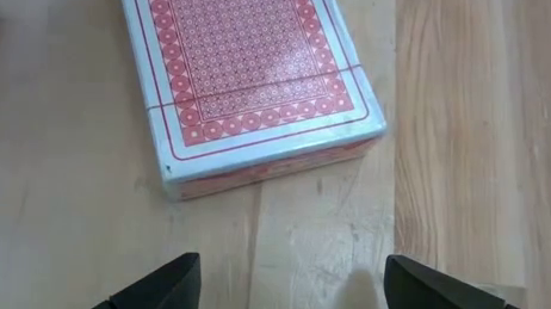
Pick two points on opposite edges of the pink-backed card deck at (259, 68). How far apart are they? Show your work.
Actual size: about 6.6 cm
Edge pixels: (143, 95), (353, 47)
Size in the image = sqrt((353 - 143)^2 + (95 - 47)^2) = 215 px
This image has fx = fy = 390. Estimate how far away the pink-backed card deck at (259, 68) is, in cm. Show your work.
Depth = focal length * actual size / size in the image = 390 * 6.6 / 215 = 12.0 cm
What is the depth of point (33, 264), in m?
0.113
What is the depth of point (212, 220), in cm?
12.1
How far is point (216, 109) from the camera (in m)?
0.111
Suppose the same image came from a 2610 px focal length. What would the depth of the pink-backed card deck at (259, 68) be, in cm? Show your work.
Depth = focal length * actual size / size in the image = 2610 * 6.6 / 215 = 80.1 cm
